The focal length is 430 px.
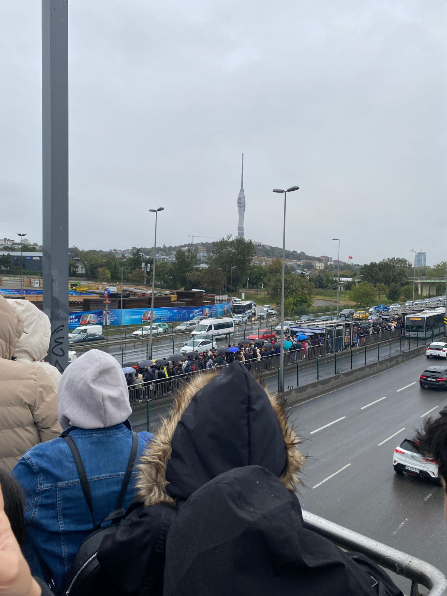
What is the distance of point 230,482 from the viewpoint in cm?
95

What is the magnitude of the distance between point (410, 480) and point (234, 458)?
10900mm

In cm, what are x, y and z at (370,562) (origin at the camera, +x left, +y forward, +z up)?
(-38, 113, -69)

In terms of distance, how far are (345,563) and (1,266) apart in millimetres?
18355

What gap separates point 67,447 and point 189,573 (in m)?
0.81

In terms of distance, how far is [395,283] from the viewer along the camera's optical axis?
7081cm

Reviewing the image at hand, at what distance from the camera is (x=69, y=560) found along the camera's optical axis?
1.44 metres

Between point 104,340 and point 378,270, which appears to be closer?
point 104,340

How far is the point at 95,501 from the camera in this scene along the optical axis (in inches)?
59.2

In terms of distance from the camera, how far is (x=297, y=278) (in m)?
45.7

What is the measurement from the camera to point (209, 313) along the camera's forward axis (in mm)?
39000

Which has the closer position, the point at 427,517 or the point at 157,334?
the point at 427,517

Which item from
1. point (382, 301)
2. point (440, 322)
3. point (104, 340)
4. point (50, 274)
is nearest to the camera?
point (50, 274)

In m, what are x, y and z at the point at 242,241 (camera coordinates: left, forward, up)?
(-3.33, 76.06, 9.91)

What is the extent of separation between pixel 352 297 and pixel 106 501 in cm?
5673

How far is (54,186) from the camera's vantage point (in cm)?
317

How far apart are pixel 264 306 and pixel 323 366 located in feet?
115

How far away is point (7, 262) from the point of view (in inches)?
626

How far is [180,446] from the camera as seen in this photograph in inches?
49.2

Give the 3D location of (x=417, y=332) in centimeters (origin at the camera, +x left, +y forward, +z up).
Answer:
(-1425, 3169, -257)

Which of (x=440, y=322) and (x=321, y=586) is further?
(x=440, y=322)

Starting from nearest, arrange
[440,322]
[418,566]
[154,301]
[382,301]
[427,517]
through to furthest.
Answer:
1. [418,566]
2. [427,517]
3. [440,322]
4. [154,301]
5. [382,301]

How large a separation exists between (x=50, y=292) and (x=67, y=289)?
14 centimetres
